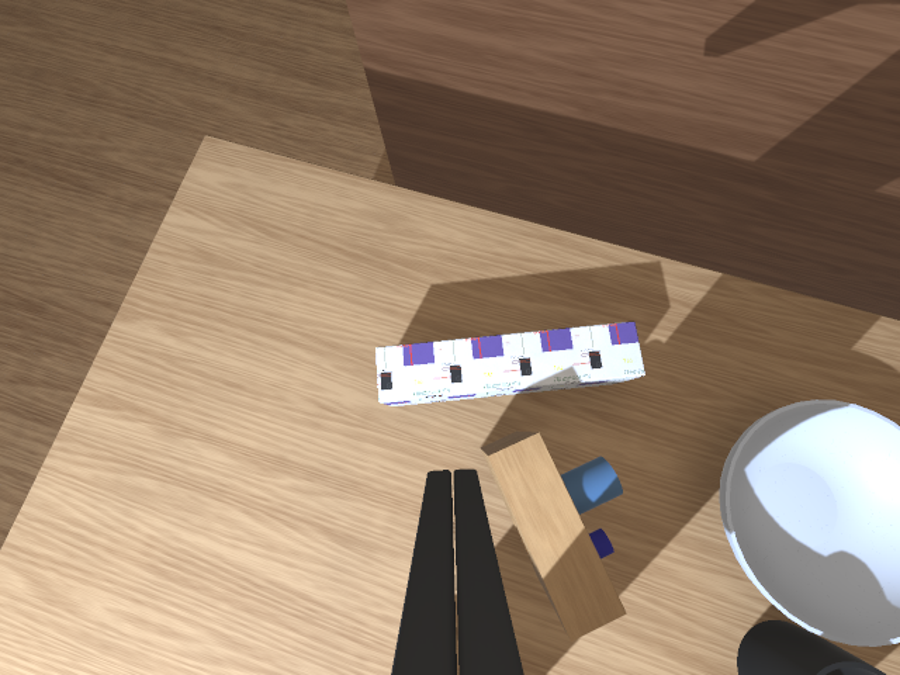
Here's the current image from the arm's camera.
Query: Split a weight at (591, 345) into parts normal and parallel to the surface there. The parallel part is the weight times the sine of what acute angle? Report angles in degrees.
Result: 0 deg.
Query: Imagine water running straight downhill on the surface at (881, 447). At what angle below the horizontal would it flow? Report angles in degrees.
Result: 57 deg.
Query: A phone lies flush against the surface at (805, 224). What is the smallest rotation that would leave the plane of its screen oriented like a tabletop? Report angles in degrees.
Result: 90 deg.
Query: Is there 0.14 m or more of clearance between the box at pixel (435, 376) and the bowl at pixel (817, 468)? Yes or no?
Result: No.
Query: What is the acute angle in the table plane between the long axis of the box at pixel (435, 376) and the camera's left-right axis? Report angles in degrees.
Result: 6 deg.
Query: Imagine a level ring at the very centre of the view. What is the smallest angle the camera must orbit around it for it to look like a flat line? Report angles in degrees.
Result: 78 deg.
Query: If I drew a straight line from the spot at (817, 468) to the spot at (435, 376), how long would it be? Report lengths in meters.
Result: 0.33 m.
